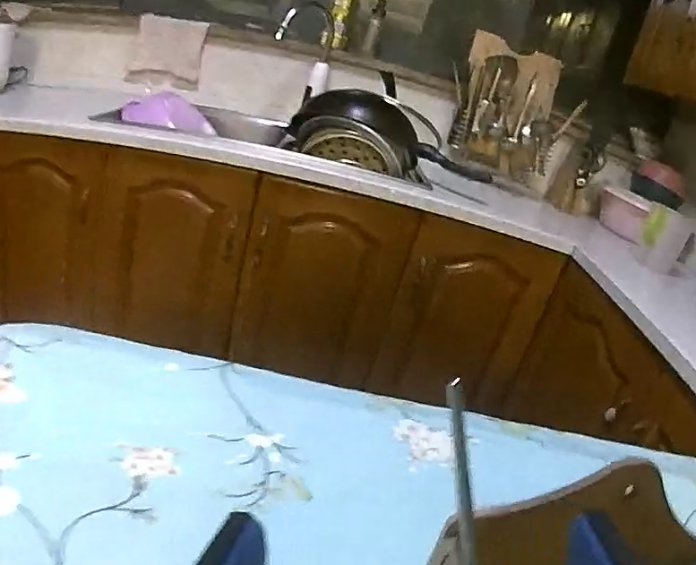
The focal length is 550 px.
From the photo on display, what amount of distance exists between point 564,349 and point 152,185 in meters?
0.96

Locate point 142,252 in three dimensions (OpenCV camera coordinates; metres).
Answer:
(-0.470, -0.082, 1.211)

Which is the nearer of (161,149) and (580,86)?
(161,149)

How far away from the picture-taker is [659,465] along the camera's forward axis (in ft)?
1.71

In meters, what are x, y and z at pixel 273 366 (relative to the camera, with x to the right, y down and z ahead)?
(-0.182, 0.201, 1.329)

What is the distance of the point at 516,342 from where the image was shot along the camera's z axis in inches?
51.26

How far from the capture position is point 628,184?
1565mm

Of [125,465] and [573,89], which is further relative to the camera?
[573,89]

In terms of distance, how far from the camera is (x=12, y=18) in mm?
1408

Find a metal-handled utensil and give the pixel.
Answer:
[462, 477]

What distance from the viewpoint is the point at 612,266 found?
1.11m

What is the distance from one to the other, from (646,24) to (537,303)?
1.11 m

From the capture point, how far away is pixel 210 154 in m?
1.12

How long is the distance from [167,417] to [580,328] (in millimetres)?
919

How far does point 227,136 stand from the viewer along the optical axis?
4.932ft

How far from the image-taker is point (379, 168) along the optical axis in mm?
1234

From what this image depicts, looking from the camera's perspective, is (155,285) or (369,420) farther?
(155,285)

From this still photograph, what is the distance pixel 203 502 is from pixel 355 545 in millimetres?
109

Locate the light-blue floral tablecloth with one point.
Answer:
(97, 468)
